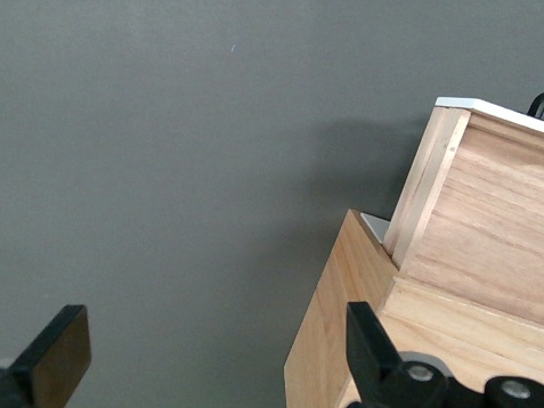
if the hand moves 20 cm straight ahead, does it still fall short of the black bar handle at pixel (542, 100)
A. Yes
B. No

A

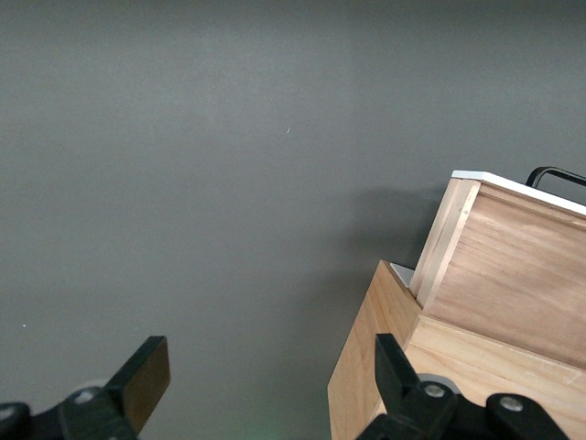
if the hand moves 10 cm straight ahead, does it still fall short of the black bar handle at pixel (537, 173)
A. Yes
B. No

A

